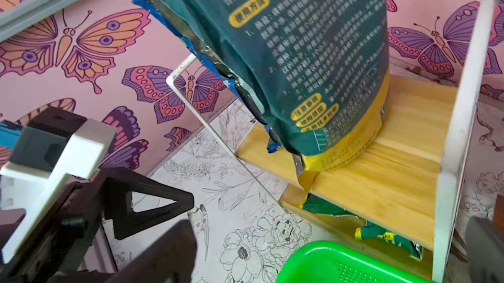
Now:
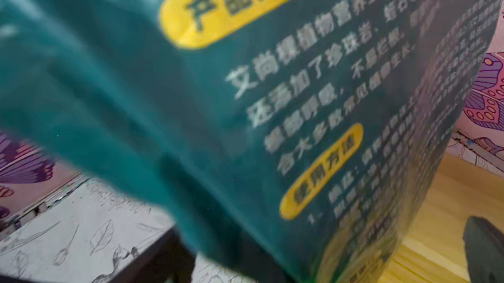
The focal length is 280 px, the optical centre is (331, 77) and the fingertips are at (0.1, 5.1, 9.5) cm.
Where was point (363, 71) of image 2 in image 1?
out of view
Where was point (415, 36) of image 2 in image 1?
out of view
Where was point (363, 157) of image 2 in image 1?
[272, 11]
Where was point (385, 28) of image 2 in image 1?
out of view
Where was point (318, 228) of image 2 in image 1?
[253, 39]
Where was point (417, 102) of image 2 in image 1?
out of view
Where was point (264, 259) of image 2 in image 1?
[227, 44]
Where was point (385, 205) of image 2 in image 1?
[305, 53]
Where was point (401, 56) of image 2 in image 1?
out of view
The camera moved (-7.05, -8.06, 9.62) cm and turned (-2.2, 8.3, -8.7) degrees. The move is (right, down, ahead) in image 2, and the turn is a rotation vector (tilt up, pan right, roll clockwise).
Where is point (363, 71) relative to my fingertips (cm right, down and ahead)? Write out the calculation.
Match in image 1: out of view, so can't triangulate
Depth ~ 7.5 cm
Right of the camera = (x - centre x) * depth / focal length = (363 - 331) * 7.5 / 280 = 0.9 cm
Down from the camera = (y - centre y) * depth / focal length = (71 - 77) * 7.5 / 280 = -0.2 cm
From the fingertips = (right, down, depth) - fingertips = (0.9, -0.2, 7.5) - (0.1, 5.1, 9.5) = (0.8, -5.3, -2.0) cm
Between the fingers? no
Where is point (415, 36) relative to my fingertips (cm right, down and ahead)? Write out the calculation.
Match in image 1: out of view, so can't triangulate
Depth ~ 9.0 cm
Right of the camera = (x - centre x) * depth / focal length = (415 - 331) * 9.0 / 280 = 2.7 cm
Down from the camera = (y - centre y) * depth / focal length = (36 - 77) * 9.0 / 280 = -1.3 cm
From the fingertips = (right, down, depth) - fingertips = (2.7, -1.3, 9.0) - (0.1, 5.1, 9.5) = (2.6, -6.4, -0.5) cm
Between the fingers? no
